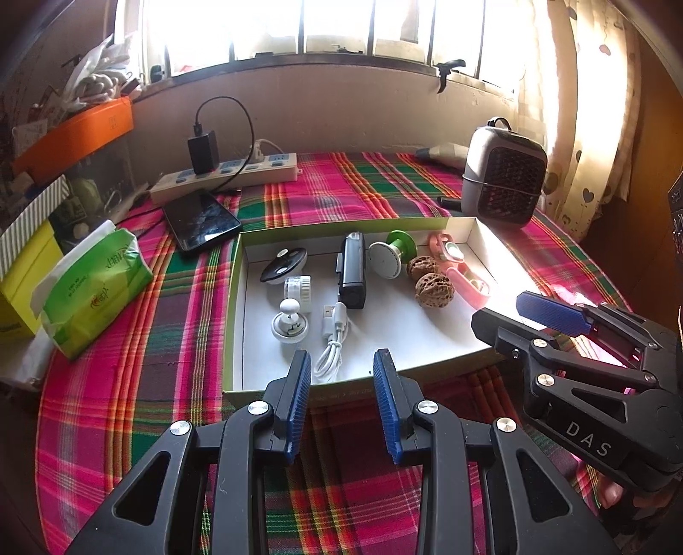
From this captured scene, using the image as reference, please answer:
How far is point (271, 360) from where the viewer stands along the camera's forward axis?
0.170 m

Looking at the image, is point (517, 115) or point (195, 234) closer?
point (195, 234)

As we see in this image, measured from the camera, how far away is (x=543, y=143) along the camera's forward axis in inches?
14.39

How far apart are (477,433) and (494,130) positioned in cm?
31.1

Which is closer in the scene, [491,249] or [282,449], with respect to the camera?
[282,449]

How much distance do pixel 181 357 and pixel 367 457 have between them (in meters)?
0.148

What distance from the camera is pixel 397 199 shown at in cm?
33.4

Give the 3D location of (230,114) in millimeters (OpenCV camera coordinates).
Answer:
(-220, -349, 401)

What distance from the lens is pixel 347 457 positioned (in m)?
0.129

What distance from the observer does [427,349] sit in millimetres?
180

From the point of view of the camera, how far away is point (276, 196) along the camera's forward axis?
1.076 ft

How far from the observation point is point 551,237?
0.315 metres

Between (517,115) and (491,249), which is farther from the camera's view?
(517,115)

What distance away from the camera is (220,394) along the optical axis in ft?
0.496

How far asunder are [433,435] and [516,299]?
0.134 meters

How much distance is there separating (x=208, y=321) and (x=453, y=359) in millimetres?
180

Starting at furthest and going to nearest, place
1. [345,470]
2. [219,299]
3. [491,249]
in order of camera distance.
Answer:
1. [491,249]
2. [219,299]
3. [345,470]

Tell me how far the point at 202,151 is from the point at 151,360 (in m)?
0.323

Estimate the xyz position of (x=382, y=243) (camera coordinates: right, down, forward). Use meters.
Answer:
(0.033, -0.038, 0.208)

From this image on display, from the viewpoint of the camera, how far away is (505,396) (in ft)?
0.499

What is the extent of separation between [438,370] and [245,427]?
115 mm

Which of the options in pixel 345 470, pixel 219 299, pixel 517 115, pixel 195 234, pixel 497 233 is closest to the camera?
pixel 345 470

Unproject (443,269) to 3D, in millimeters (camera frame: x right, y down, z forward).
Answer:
(96, -20, 235)
